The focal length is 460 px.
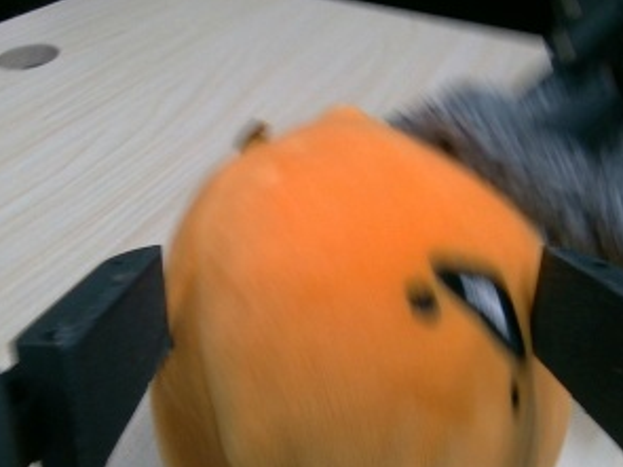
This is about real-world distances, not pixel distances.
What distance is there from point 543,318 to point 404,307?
0.095 feet

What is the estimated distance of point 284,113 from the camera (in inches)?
12.68

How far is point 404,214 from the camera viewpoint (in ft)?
0.338

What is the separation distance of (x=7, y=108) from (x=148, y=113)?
10.3cm

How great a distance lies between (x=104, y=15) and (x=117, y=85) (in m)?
0.148

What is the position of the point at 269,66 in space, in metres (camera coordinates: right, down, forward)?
(-0.034, -0.134, 0.370)

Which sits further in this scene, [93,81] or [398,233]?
[93,81]

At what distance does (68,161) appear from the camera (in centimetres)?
28.1

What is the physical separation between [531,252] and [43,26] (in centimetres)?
48.2

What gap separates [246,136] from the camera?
0.301 meters

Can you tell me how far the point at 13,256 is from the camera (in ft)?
0.745

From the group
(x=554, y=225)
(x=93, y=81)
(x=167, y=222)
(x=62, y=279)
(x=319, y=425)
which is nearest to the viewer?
(x=319, y=425)

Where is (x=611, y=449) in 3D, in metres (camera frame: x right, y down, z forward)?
(0.109, 0.078, 0.165)

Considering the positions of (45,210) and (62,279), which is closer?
(62,279)

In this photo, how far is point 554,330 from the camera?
9.1 cm

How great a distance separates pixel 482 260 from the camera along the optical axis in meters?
0.099

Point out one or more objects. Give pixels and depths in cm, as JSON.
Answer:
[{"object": "plush toy", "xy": [347, 311], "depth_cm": 9.3}]

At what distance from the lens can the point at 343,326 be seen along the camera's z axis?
0.094m
